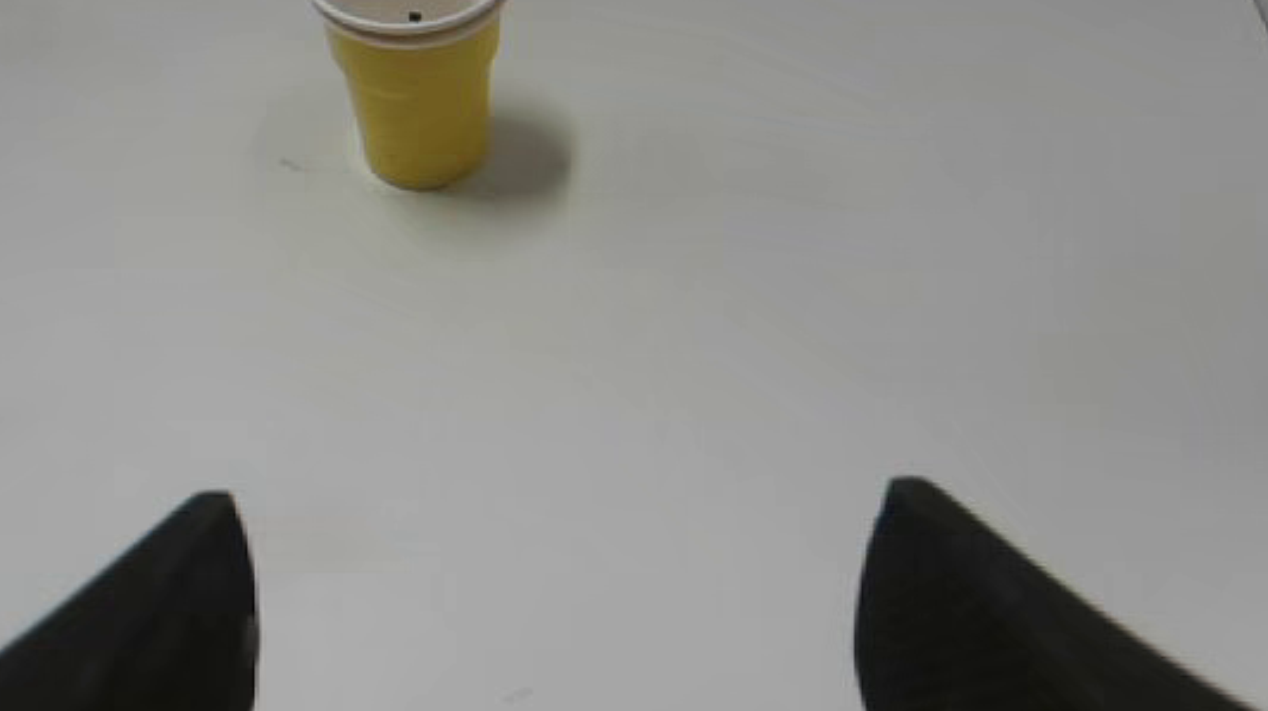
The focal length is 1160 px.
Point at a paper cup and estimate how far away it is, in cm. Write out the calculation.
Position in the image: (410, 43)
Endpoints: (341, 69), (503, 12)
Span in the image = √((503 − 341)² + (69 − 12)²) = 172 px
True span ≈ 5.8 cm
Depth = focal length × true span / span in the image = 1160 × 5.8 / 172 = 39.1 cm
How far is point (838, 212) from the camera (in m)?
0.44
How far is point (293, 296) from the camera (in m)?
0.41
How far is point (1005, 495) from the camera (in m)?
0.37
